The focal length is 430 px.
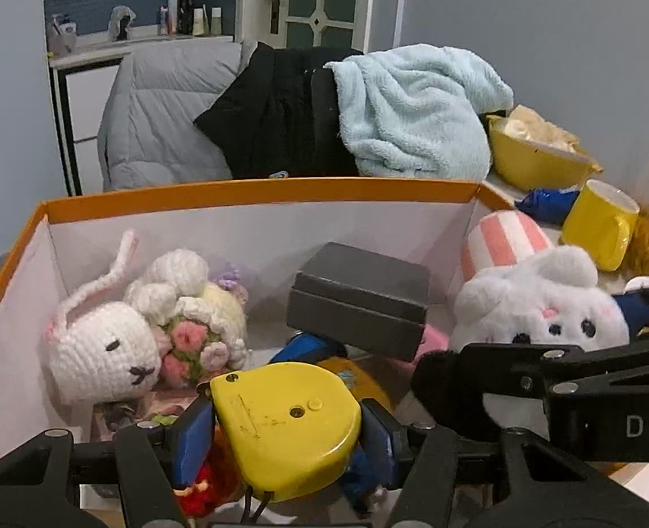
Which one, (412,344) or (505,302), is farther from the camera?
(412,344)

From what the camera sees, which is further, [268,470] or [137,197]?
[137,197]

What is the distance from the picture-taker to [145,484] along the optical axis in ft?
0.22

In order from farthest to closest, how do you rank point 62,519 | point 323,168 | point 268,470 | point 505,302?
point 323,168 → point 505,302 → point 268,470 → point 62,519

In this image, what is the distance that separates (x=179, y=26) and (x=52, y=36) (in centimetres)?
64.8

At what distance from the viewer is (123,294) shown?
0.778ft

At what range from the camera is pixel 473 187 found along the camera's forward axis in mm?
290

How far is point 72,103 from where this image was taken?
1360 mm

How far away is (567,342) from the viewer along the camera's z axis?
142 millimetres

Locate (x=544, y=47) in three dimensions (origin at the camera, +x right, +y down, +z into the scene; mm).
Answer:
(451, -446, 700)

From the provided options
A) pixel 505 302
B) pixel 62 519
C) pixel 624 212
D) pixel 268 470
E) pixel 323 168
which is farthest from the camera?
pixel 323 168

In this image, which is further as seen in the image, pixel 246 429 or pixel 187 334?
pixel 187 334

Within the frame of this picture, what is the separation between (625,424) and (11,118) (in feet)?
5.70

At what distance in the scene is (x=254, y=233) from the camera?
0.26 metres

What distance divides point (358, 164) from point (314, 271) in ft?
1.30

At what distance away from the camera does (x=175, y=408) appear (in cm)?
21.0

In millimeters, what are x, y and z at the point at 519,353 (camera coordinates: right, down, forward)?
(67, 29, 131)

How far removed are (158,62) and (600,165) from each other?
0.85 m

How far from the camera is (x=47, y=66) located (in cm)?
118.9

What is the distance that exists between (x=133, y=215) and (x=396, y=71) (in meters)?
0.49

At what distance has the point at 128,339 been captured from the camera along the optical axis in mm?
196

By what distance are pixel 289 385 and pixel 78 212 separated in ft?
0.55

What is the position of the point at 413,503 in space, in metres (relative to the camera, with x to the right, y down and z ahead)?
(0.016, 0.041, 0.064)
